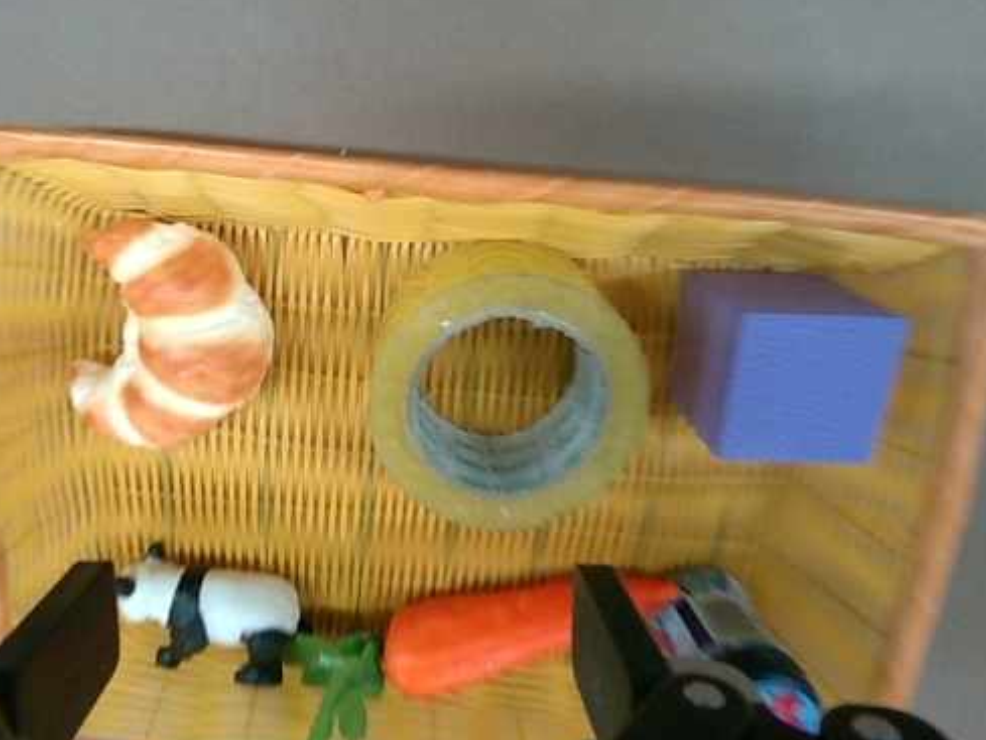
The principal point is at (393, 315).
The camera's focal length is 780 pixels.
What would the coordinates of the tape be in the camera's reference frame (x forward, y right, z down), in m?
[0.332, 0.053, 0.070]

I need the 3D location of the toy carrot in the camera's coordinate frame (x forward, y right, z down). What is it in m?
[0.365, 0.026, 0.154]

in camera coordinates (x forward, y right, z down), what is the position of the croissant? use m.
[0.303, -0.078, 0.018]

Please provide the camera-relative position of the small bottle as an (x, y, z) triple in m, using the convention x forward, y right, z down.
[0.343, 0.141, 0.136]

